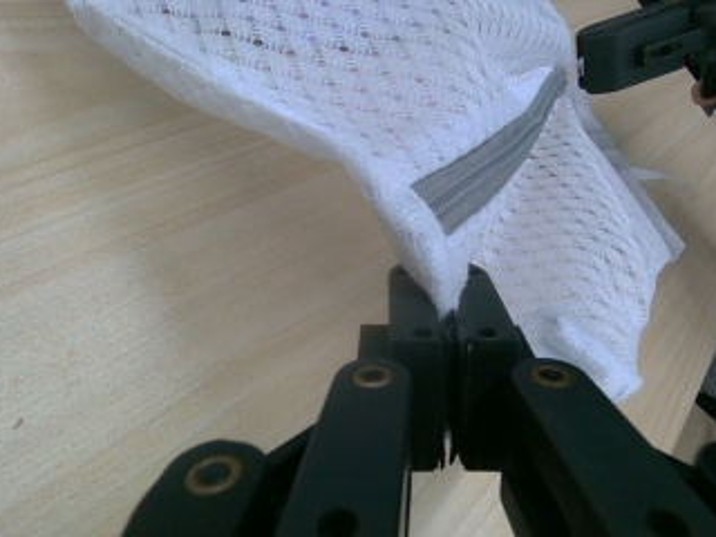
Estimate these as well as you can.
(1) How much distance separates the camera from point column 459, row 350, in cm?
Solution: 7.8
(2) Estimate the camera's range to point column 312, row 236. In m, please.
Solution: 0.175
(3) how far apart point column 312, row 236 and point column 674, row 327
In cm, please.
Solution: 22.0
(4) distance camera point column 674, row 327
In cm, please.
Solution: 26.4
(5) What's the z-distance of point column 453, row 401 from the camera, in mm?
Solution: 82
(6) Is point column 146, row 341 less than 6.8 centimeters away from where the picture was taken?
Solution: no
